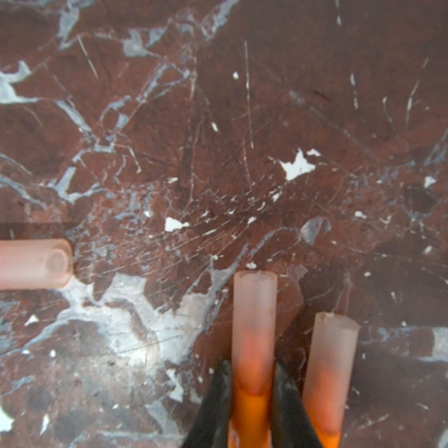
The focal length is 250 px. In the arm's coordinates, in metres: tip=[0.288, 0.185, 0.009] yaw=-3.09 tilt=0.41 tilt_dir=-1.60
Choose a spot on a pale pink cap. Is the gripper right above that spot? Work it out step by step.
Pale pink cap: at (24, 263)
Where the gripper would land: (244, 370)
Offset right in the image ≈ -0.068 m
Offset up in the image ≈ 0.041 m
Image right, in the arm's axes = (cos(yaw), sin(yaw)) = (cos(-3.09), sin(-3.09)) = (-0.999, -0.052)
Image up, in the arm's axes = (-sin(yaw), cos(yaw)) = (0.052, -0.999)
Move = offset right * image right + offset up * image up = -0.068 * (-0.999, -0.052) + 0.041 * (0.052, -0.999) = (0.070, -0.037) m
Target = tip + move = (0.288, 0.185) + (0.070, -0.037) = (0.358, 0.148) m
Length of the move = sqrt(0.070^2 + (-0.037)^2) = 0.079 m
Lined up (within 0.02 m)? 0.079 >= 0.02, so no
